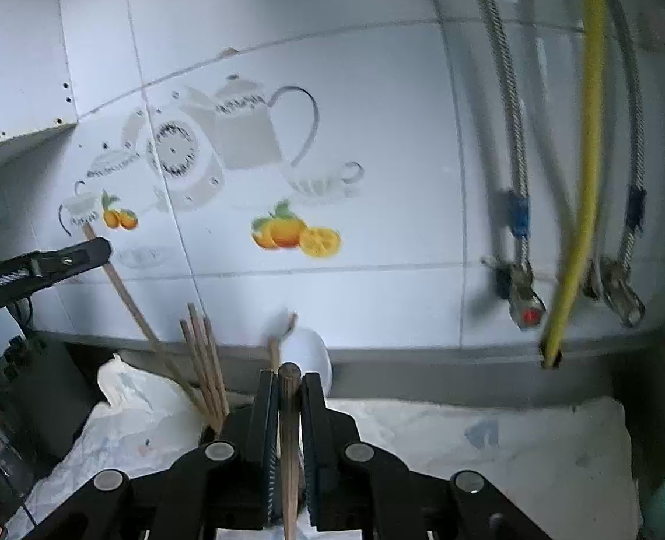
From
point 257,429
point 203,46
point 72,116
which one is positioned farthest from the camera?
point 72,116

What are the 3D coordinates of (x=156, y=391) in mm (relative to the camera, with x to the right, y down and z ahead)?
(-278, 195, 500)

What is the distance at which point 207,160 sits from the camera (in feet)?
1.202

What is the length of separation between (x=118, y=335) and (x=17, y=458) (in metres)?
0.294

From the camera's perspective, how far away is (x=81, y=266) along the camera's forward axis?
0.192 meters

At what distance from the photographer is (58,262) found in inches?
6.65

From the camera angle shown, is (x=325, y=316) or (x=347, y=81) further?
(x=325, y=316)

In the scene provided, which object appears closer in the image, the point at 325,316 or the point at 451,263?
the point at 451,263

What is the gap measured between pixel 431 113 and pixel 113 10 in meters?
0.394

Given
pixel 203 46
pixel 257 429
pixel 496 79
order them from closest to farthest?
pixel 257 429, pixel 496 79, pixel 203 46

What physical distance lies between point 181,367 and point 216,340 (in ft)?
0.247

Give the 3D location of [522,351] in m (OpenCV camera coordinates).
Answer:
(0.233, 0.094, 0.384)

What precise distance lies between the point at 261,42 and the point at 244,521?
1.230 ft

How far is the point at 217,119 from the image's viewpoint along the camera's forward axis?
0.345 meters

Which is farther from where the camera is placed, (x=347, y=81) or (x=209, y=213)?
(x=209, y=213)

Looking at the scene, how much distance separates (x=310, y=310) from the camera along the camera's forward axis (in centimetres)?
43.0

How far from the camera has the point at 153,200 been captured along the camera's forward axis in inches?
15.73

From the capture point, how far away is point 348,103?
319mm

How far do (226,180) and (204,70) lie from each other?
0.418ft

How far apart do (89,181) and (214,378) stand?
322mm

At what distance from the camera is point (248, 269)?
419mm

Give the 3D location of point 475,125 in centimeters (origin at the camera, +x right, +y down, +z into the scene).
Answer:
(14.1, -13.8, 30.6)

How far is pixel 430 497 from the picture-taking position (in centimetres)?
6.7
